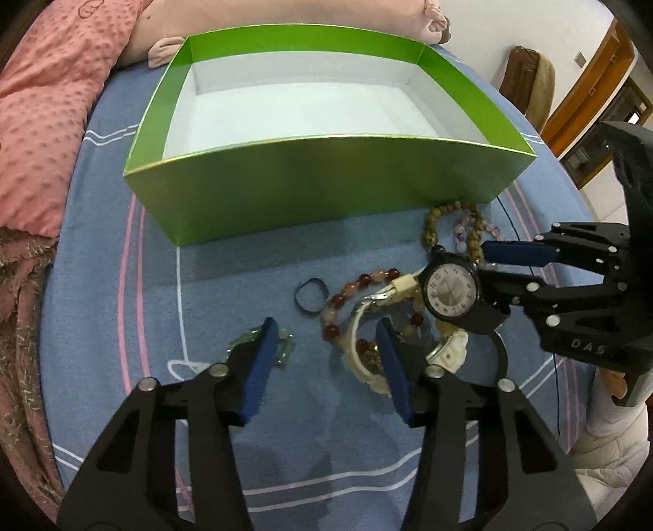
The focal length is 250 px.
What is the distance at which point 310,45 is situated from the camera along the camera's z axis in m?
0.20

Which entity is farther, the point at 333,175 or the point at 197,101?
the point at 197,101

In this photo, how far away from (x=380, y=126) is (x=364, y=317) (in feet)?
0.59

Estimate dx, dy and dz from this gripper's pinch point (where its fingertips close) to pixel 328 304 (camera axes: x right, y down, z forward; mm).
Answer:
(2, -10, 12)

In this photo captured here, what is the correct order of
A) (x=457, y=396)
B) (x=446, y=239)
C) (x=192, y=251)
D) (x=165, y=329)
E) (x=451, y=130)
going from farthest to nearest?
(x=451, y=130) → (x=446, y=239) → (x=192, y=251) → (x=165, y=329) → (x=457, y=396)

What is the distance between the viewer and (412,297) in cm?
14.8

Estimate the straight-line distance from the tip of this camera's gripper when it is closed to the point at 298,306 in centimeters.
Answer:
2.0

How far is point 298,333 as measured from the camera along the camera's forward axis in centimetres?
13.3

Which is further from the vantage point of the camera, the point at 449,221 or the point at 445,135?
the point at 445,135

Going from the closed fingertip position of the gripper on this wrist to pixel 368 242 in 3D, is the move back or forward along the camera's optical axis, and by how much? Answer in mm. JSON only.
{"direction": "forward", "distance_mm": 32}

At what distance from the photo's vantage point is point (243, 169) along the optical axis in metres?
0.10

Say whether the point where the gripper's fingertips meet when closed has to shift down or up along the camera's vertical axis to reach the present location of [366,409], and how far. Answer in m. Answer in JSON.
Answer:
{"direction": "down", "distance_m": 0.048}

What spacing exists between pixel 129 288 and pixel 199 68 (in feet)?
0.73

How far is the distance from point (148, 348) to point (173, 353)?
18 millimetres

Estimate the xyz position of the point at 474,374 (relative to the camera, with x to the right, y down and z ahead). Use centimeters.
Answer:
(10.0, 7.8, 13.6)

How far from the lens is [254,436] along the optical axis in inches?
4.17

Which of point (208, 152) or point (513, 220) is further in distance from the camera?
point (513, 220)

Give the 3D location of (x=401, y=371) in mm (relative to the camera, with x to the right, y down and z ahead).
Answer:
(26, 38, 78)

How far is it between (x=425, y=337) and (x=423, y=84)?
0.952 ft

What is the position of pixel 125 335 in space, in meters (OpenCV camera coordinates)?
(-0.122, 0.046, 0.112)

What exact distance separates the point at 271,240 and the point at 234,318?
52 mm

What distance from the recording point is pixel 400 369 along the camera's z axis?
0.08 m

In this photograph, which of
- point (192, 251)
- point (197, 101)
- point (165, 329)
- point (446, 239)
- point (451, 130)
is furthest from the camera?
point (451, 130)

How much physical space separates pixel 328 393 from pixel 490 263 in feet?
0.50

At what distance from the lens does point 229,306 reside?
13.3cm

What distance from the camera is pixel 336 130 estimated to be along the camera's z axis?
0.20 m

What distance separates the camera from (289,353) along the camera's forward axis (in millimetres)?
128
